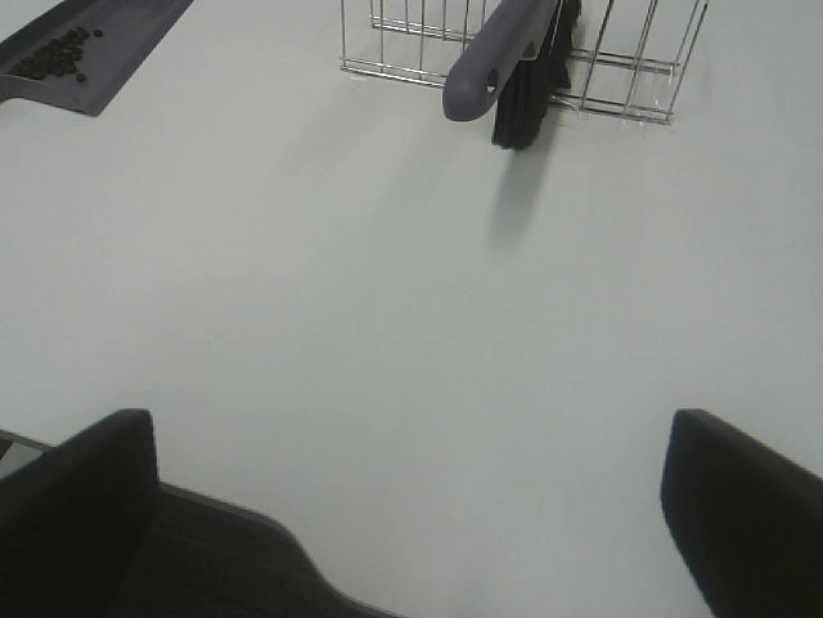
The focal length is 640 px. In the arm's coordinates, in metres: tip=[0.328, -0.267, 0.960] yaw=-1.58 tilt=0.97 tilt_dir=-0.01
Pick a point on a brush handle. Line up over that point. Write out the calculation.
Brush handle: at (512, 32)
Where the gripper would land: below the image
Offset right in the image ≈ 0.069 m
Offset up in the image ≈ 0.316 m
Image right, in the arm's axes = (cos(yaw), sin(yaw)) = (cos(-1.58), sin(-1.58)) = (-0.009, -1.000)
Image up, in the arm's axes = (-sin(yaw), cos(yaw)) = (1.000, -0.009)
Move = offset right * image right + offset up * image up = 0.069 * (-0.009, -1.000) + 0.316 * (1.000, -0.009) = (0.315, -0.072) m
Target = tip + move = (0.328, -0.267) + (0.315, -0.072) = (0.643, -0.339) m
Distance to move = sqrt(0.315^2 + (-0.072)^2) = 0.323 m
Already lined up (within 0.02 m)? 0.323 >= 0.02, so no
